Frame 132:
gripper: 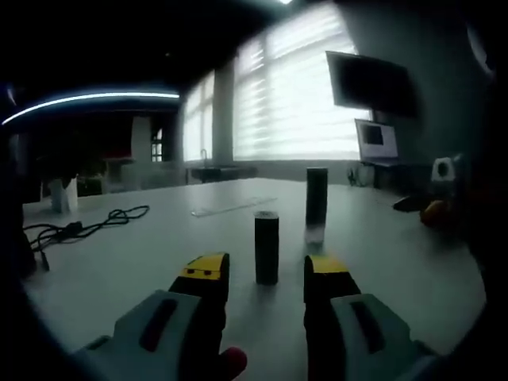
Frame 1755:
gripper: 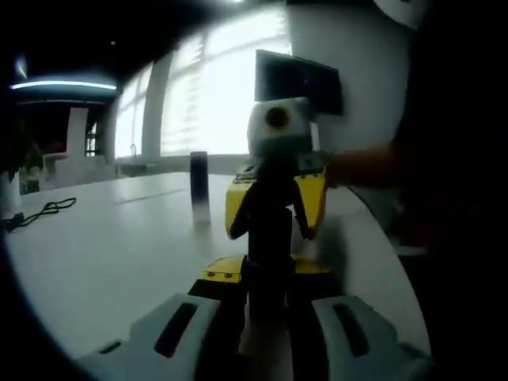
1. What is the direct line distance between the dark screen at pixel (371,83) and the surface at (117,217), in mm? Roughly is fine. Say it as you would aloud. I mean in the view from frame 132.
one thousand two hundred fifty-six millimetres
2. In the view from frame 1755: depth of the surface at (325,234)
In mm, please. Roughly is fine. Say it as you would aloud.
two hundred fifty millimetres
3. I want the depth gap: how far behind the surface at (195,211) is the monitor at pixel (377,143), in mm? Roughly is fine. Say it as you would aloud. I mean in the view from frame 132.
three hundred forty-five millimetres
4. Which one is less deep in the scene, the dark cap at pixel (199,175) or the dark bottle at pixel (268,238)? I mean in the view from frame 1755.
the dark bottle
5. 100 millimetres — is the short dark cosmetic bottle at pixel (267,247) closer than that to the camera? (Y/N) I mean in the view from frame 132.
N
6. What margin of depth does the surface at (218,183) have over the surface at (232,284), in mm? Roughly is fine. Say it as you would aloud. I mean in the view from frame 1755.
six hundred sixty-nine millimetres
